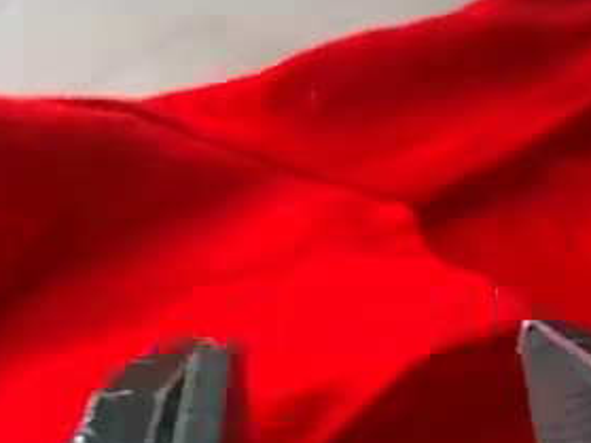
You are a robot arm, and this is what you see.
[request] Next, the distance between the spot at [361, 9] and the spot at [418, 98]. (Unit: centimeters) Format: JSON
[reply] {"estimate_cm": 4.0}
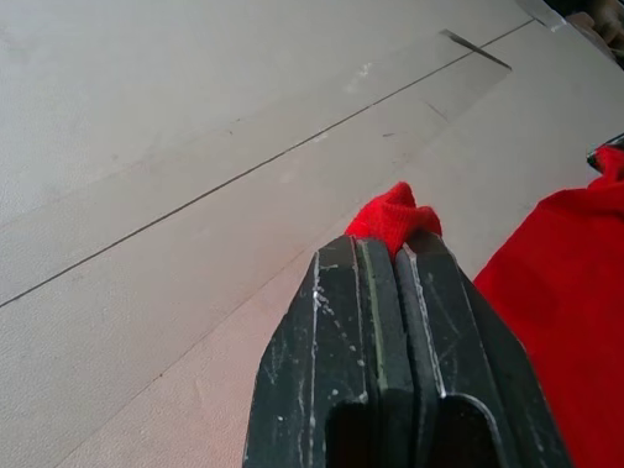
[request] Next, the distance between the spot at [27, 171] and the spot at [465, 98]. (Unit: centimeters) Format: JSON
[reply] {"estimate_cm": 23.9}
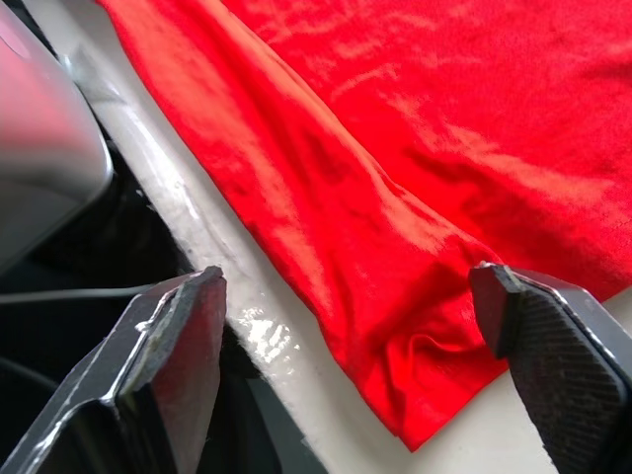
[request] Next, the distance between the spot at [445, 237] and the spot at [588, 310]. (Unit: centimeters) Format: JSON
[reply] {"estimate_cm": 5.8}
